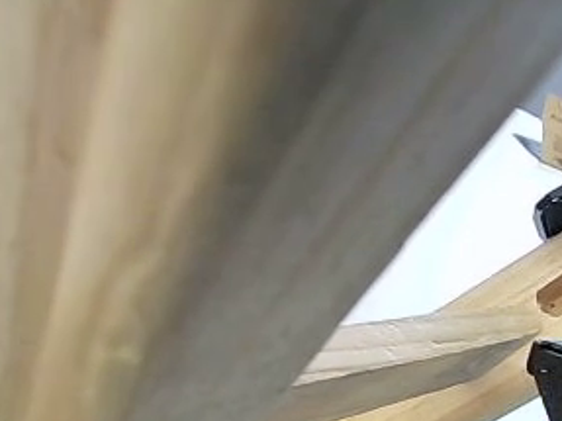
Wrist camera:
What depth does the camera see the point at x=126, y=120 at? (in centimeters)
5.1 cm.
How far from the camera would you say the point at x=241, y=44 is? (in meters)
0.049 m.
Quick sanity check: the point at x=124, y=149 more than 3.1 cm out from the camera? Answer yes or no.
Yes.
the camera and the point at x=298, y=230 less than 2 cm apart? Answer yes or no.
No.
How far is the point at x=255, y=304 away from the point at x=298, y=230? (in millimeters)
13 mm.
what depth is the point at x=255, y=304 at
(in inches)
2.6 in.
